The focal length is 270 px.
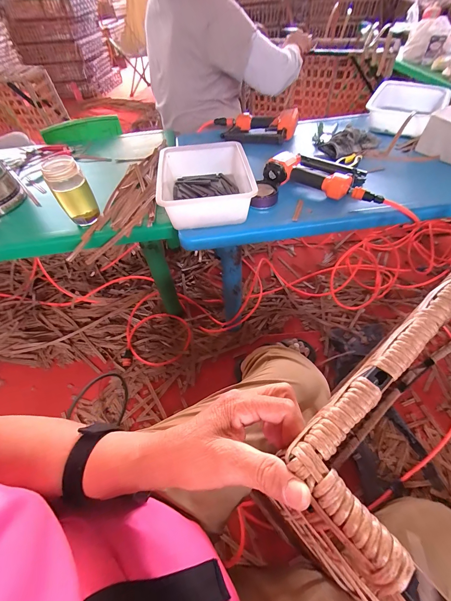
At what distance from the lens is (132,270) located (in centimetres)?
119.7

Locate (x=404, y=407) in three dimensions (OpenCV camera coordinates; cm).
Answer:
(55.3, 33.1, 82.4)

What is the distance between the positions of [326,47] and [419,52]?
67.5cm

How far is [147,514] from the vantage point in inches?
11.03

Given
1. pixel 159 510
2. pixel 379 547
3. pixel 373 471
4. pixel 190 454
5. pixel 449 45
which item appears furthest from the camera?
pixel 449 45

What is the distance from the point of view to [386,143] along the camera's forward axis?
80.5 centimetres

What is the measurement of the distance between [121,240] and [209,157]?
1.056 feet

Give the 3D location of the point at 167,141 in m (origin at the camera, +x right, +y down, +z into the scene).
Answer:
(-0.195, -0.534, 0.895)

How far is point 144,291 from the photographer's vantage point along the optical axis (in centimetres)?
113.2

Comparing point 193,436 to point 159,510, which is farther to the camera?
point 159,510

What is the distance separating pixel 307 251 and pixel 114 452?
3.903 ft

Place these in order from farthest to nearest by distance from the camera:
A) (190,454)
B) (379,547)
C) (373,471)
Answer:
1. (373,471)
2. (190,454)
3. (379,547)

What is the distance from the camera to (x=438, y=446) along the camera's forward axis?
731 millimetres

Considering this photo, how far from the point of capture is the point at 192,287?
1178mm

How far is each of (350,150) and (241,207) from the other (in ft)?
1.516

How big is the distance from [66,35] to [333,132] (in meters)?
2.052

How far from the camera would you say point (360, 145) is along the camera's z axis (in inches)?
30.86

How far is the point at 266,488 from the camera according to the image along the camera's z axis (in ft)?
0.588

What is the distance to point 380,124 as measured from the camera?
2.803 ft

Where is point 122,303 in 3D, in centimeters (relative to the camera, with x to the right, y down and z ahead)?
(-42.1, 1.2, 109.0)

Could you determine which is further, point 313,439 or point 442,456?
point 442,456

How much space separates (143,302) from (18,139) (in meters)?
0.864
